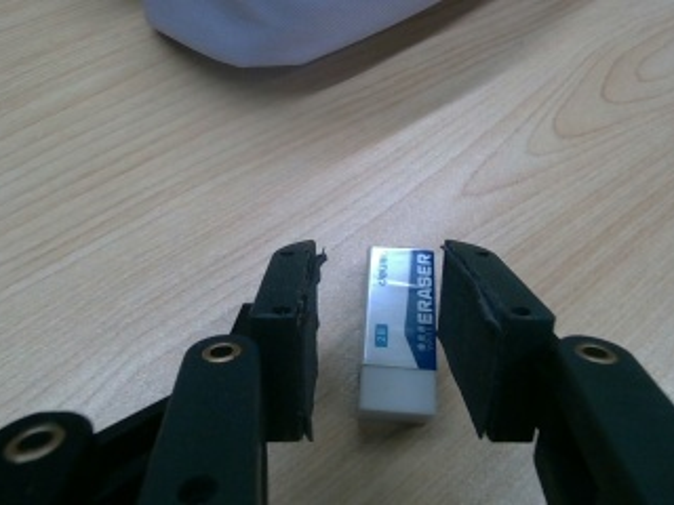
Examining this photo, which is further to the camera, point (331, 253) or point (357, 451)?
point (331, 253)

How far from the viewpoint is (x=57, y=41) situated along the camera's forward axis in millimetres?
189

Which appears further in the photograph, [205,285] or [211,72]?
[211,72]

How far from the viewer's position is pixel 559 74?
18.0 cm

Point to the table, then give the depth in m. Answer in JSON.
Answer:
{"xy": [81, 177], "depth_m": 0.149}

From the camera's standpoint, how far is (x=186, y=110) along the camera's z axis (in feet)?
0.55

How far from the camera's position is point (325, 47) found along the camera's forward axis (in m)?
0.15

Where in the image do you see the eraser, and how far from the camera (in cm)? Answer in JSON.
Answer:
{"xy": [399, 329], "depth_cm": 9.7}

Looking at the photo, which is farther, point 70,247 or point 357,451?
point 70,247

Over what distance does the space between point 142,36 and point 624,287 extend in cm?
20.2

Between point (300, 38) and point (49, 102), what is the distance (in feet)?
0.33

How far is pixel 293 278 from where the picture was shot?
8.3 centimetres

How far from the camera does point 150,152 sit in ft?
0.51

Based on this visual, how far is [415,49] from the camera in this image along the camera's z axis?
7.39 inches

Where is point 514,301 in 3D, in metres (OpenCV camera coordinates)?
(0.029, 0.008, 0.074)

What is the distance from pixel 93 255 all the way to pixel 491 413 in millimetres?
116

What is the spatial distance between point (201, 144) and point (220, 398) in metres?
0.12

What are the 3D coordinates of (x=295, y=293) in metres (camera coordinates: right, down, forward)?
(-0.007, 0.007, 0.078)

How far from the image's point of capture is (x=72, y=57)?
7.20 inches
